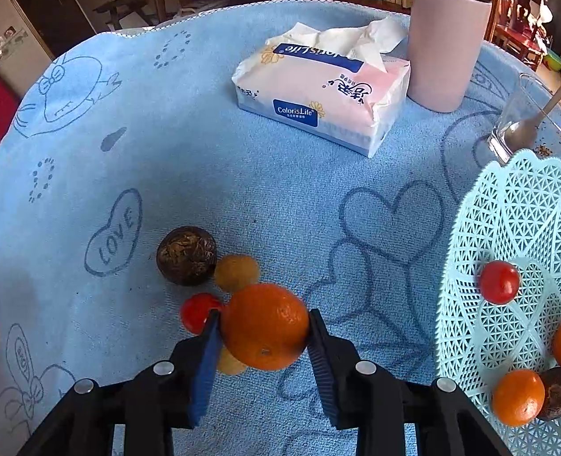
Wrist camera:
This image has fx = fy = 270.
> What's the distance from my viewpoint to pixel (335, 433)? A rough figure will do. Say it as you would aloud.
twelve centimetres
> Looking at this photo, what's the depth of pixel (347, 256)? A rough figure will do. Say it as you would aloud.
seventeen centimetres
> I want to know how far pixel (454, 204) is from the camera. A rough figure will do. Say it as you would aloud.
seventeen centimetres
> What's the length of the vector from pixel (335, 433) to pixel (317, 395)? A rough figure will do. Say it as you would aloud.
three centimetres
